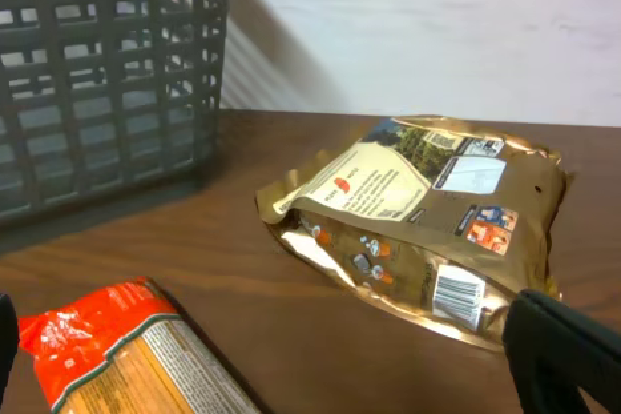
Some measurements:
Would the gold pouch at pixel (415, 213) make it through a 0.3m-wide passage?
yes
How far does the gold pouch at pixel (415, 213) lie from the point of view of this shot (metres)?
0.308m
